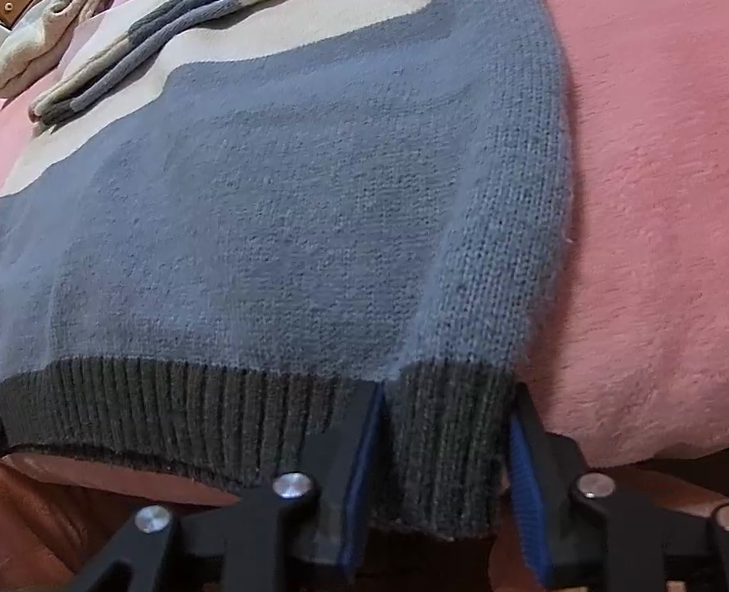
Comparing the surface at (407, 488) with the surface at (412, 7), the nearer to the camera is the surface at (407, 488).
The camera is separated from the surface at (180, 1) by 26.9 cm.
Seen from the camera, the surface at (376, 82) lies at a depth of 15.8 cm.
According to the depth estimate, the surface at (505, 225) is 11.0 cm from the camera.
